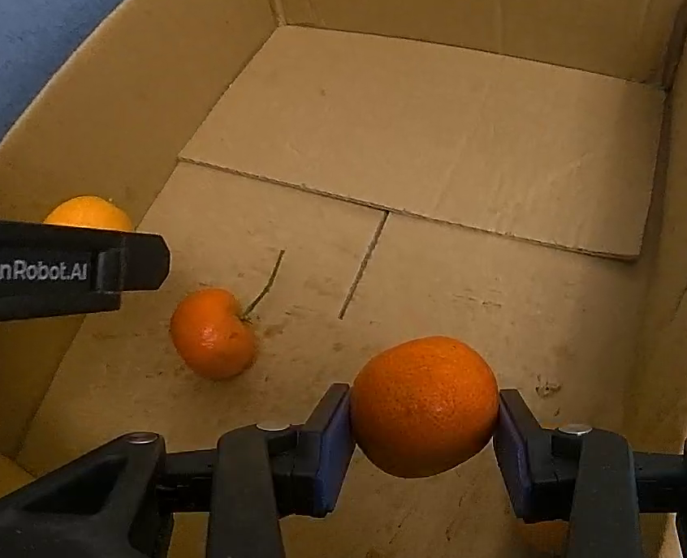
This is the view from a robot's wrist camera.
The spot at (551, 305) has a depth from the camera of 26 centimetres.
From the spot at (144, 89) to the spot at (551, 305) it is 24 centimetres.
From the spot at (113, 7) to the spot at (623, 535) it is 40 centimetres.
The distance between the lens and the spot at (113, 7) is 35 centimetres.
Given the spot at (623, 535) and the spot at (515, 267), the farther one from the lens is the spot at (515, 267).
